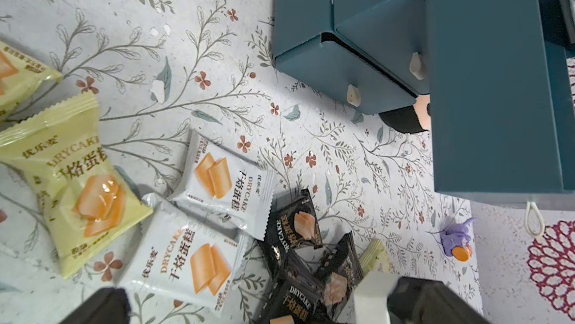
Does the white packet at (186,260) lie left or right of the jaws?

left

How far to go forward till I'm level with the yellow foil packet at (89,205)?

6.7cm

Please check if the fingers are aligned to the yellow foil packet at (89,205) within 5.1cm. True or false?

false

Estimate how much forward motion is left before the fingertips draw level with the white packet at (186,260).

8.7cm

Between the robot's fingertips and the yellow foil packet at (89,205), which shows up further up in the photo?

the yellow foil packet at (89,205)

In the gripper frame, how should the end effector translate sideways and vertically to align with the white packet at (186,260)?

left 6.1cm, down 8.2cm

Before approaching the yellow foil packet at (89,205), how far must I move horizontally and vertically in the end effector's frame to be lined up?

left 9.7cm, down 2.3cm

